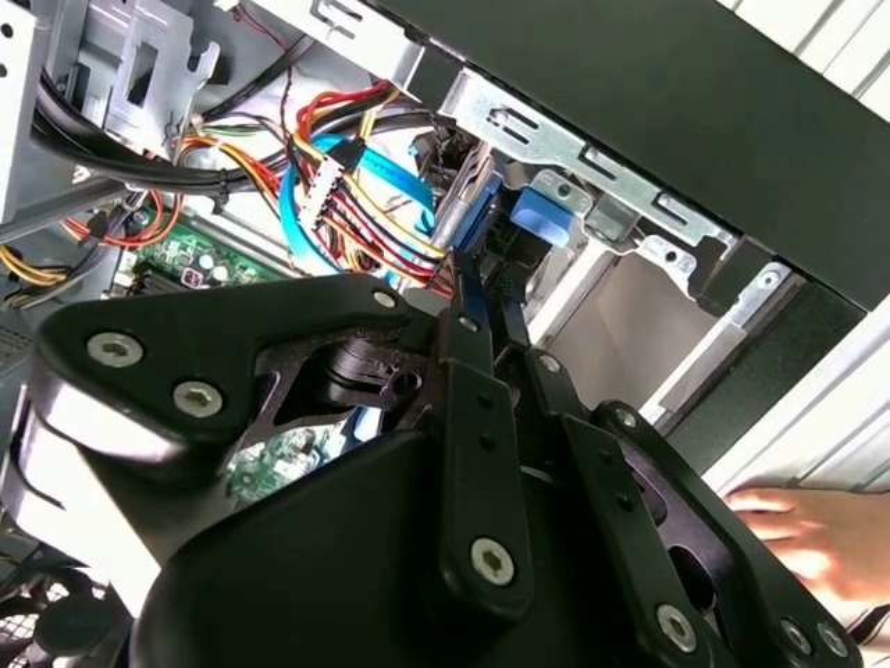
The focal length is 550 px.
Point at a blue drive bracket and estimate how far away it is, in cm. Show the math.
Position in the image: (536, 215)
Endpoints: (517, 202), (569, 233)
Size in pixels = √((569 - 517)² + (233 - 202)²) = 61 px
Physical size ≈ 1.6 cm
Depth = focal length · physical size / size in pixels = 550 · 1.6 / 61 = 14.4 cm
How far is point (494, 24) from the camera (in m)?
0.121
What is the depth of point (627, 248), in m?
0.156
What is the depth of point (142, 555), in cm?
6.2
